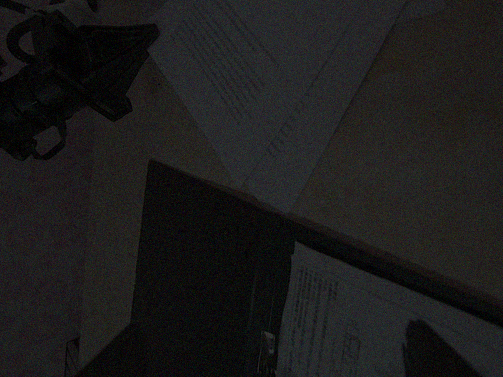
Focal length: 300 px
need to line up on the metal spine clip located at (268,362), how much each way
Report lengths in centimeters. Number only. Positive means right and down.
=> [-0.2, 13.8]
